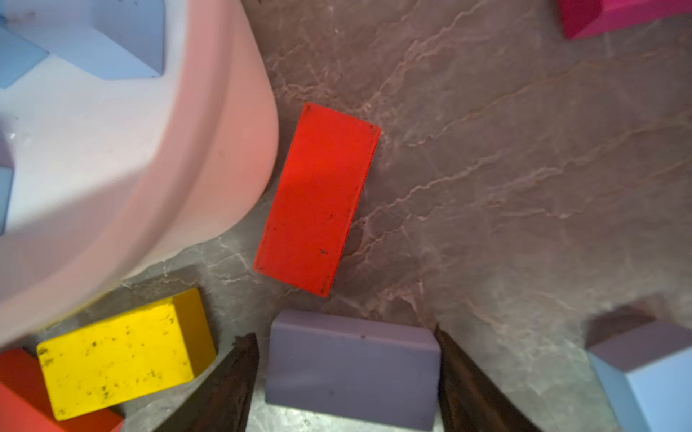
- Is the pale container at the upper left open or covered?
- Open
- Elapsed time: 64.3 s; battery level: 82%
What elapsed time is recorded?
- 64.3 s
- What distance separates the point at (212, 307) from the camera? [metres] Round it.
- 0.10 meters.
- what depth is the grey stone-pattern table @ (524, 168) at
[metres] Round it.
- 0.09 meters.
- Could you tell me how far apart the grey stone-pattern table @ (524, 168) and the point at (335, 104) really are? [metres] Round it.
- 0.08 meters.
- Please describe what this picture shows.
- The picture shows coloured blocks on a grey, veined surface beside a pale container holding blue blocks, with dark gripper fingers on either side of a greyish-purple block at the bottom.
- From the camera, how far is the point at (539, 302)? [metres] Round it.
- 0.09 meters.
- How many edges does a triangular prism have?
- Nine edges
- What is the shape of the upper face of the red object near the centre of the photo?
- Rectangular
